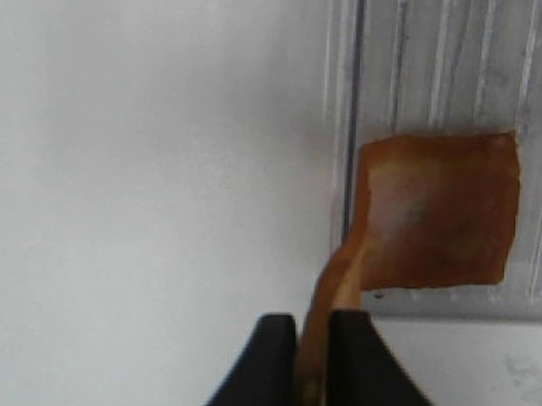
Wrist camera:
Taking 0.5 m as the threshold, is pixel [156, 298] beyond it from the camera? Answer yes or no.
no
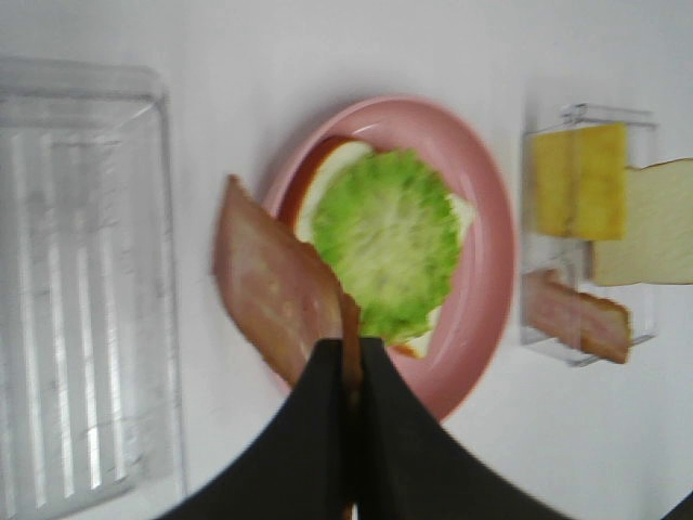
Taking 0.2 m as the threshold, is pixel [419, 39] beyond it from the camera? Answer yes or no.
yes
